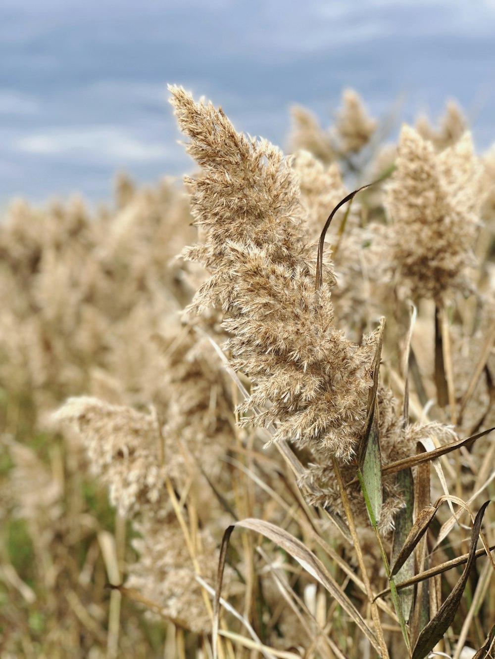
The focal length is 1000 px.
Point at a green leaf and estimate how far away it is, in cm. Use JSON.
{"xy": [401, 539], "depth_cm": 65.2}
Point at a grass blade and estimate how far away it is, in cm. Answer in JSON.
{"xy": [303, 561], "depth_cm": 67.4}
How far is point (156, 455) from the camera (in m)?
0.855
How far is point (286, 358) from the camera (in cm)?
59.0
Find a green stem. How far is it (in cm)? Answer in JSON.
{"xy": [385, 562], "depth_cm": 60.2}
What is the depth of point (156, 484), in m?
0.838
